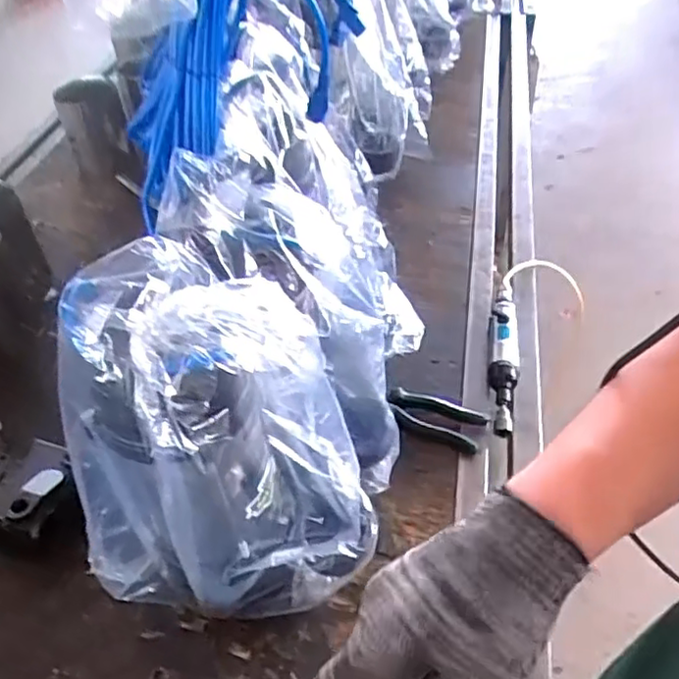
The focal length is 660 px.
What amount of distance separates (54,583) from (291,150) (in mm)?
542

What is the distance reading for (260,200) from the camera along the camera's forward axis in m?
0.60

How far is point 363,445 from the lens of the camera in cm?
69.0

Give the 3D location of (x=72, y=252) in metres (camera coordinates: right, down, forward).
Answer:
(-0.491, -0.159, 1.203)

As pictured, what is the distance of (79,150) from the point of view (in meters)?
1.35

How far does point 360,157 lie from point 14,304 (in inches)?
23.51

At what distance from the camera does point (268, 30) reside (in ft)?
2.79

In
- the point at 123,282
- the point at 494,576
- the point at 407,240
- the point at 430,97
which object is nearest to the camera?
the point at 494,576

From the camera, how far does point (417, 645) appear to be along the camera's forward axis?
313 mm

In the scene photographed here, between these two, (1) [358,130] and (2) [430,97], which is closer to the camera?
(1) [358,130]

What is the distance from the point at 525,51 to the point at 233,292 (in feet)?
7.97

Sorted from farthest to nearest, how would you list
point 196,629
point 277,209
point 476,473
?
1. point 476,473
2. point 196,629
3. point 277,209

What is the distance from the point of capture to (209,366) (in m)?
0.46

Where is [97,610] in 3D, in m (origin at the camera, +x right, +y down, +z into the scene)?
(-0.257, 0.288, 0.696)

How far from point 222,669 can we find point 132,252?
428 mm

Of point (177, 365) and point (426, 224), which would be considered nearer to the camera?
point (177, 365)

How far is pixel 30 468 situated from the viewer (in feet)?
2.62

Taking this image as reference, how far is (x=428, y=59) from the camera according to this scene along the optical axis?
1626 millimetres

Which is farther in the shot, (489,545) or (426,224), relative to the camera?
(426,224)

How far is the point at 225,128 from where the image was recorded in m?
0.66

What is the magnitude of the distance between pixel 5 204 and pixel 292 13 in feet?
1.75

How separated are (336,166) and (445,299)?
35.3 cm

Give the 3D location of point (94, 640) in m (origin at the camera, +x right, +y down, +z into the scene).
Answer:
(-0.253, 0.310, 0.676)
